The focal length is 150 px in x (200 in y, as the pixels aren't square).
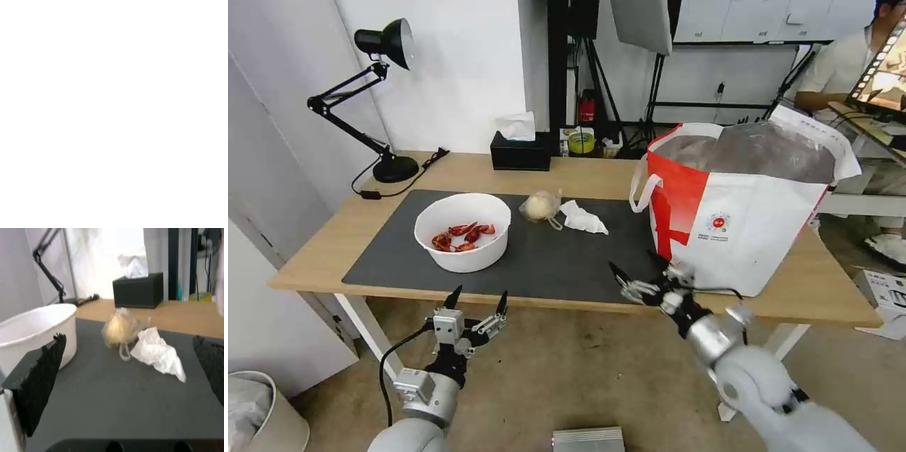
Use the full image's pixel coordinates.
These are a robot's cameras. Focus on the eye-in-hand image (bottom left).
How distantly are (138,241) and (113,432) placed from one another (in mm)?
672

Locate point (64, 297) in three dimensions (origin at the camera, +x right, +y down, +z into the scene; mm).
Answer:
(-347, -231, 1111)

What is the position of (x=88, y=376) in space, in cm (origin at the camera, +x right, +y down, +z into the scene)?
(-5.0, 6.0, 33.2)

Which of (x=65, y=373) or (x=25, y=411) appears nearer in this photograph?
(x=25, y=411)

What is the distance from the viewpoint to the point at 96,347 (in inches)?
16.88

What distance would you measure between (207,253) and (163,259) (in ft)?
3.495

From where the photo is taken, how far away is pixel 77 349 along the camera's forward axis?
439mm

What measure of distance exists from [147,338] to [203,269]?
158.3cm

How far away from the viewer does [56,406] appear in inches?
11.07

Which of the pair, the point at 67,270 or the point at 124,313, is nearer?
the point at 124,313

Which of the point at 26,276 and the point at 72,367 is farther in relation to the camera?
the point at 26,276

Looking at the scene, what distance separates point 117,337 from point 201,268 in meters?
1.592

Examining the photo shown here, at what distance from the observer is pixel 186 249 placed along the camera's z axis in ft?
3.549

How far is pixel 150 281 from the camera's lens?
0.600 m

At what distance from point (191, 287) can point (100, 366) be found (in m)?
1.189

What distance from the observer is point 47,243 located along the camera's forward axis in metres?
0.831

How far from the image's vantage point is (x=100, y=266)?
0.893 metres

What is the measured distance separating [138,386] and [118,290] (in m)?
0.485

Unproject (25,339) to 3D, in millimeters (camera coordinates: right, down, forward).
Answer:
(-171, -1, 303)

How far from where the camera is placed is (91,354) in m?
0.400

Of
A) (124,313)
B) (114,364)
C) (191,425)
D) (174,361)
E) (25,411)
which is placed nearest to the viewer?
(25,411)

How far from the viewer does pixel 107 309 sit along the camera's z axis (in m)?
0.742

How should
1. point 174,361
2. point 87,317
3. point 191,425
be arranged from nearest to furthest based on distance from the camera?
point 191,425
point 174,361
point 87,317
